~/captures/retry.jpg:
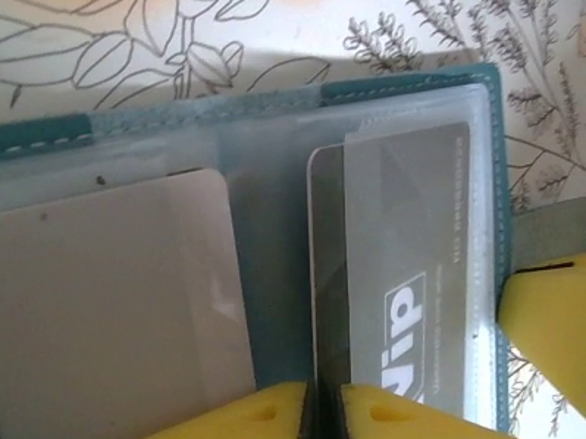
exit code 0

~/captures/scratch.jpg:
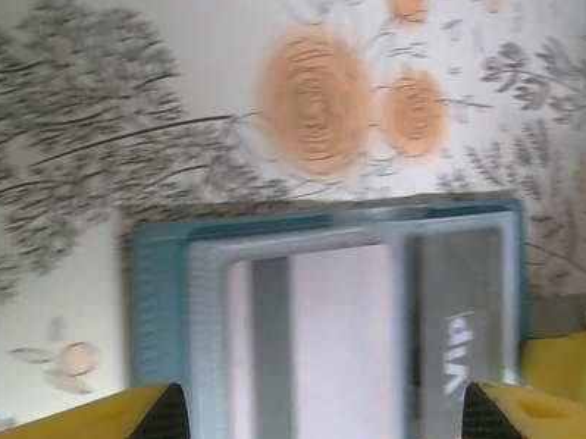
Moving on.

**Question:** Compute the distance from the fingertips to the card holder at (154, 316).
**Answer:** 5.7 centimeters

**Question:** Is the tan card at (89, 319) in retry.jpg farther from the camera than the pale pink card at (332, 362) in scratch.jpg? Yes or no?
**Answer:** no

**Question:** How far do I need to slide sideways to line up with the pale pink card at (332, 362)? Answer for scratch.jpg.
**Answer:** right: 0.3 centimeters

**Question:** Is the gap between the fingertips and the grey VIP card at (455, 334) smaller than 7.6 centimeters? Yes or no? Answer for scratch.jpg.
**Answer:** no

